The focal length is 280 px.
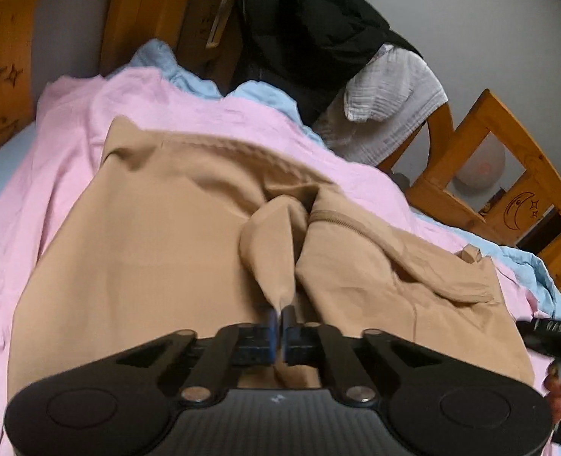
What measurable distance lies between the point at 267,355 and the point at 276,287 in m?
0.06

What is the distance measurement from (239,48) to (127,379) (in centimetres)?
78.8

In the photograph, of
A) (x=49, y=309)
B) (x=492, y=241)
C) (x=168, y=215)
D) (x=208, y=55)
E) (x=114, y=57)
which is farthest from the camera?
(x=208, y=55)

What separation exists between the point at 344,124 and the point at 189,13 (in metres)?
0.52

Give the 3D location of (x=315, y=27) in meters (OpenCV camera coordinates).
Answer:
(0.072, -0.418, 0.475)

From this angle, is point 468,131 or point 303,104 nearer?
point 468,131

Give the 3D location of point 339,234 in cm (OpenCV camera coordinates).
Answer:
(3.9, 0.4, 18.3)

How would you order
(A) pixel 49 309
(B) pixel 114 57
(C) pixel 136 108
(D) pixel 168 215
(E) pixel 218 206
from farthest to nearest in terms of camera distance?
(B) pixel 114 57 > (C) pixel 136 108 > (E) pixel 218 206 > (D) pixel 168 215 > (A) pixel 49 309

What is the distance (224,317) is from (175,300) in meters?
0.03

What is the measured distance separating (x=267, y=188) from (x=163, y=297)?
0.11 metres

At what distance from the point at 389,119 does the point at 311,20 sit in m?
0.41

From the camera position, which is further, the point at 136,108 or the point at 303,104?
the point at 303,104

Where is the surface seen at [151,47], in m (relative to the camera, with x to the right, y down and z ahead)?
(-0.170, -0.244, 0.290)

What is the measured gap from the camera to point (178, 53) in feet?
1.62

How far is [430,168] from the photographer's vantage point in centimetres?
43.5

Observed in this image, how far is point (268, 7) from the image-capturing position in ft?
1.67

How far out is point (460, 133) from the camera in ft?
1.24

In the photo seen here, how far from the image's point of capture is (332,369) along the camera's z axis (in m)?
0.07

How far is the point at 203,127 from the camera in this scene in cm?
27.1

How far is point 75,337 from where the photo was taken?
0.09 meters

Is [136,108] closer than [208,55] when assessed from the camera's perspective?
Yes

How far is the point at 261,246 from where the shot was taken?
6.74 inches

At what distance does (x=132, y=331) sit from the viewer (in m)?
0.12
